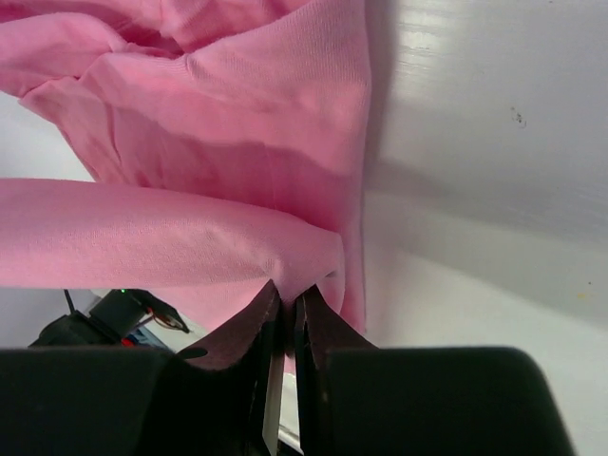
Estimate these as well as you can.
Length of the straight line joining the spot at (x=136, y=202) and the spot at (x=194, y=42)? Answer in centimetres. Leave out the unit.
6.5
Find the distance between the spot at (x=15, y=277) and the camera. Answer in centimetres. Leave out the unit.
14.9
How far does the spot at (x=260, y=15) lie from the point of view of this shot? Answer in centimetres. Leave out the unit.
11.6
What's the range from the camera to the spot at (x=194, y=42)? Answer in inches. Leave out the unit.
5.4
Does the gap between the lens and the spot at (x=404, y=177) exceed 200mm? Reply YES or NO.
NO
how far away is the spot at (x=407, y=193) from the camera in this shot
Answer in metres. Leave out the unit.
0.143
